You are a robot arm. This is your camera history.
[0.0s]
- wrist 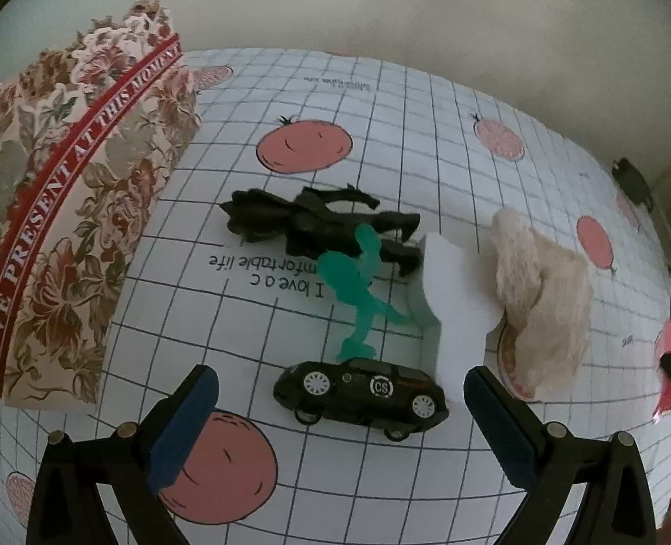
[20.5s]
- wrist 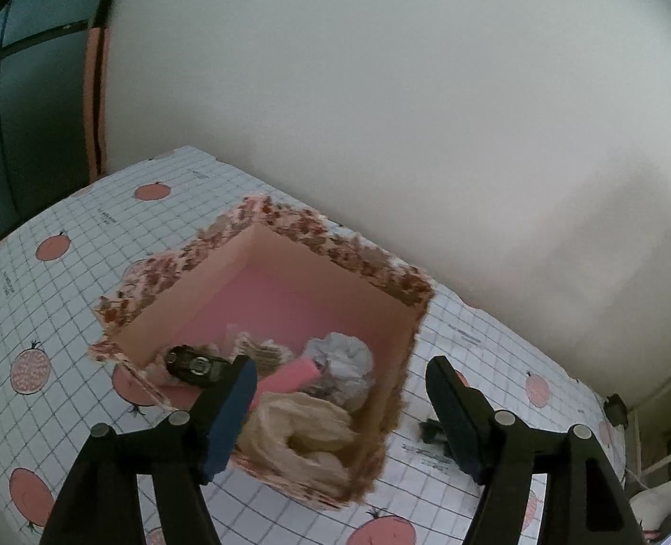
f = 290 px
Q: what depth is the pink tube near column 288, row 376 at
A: Around 234 mm.
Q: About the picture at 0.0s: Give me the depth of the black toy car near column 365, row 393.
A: Around 106 mm.
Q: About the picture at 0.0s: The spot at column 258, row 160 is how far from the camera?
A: Around 192 mm.
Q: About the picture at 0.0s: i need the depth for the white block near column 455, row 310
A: Around 134 mm.
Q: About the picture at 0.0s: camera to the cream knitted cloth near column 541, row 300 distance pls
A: Around 117 mm.
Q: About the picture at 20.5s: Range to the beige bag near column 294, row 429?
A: Around 196 mm.
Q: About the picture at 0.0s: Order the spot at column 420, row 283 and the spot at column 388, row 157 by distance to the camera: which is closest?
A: The spot at column 420, row 283.
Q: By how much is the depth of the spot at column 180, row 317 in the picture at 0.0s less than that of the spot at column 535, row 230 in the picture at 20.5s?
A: 277 mm.
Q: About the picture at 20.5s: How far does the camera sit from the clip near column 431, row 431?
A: Around 269 mm.
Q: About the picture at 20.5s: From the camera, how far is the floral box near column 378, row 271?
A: Around 316 mm.
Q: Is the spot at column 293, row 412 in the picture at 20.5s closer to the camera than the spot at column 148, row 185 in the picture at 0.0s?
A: No.
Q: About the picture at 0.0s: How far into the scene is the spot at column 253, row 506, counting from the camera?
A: Around 104 mm.
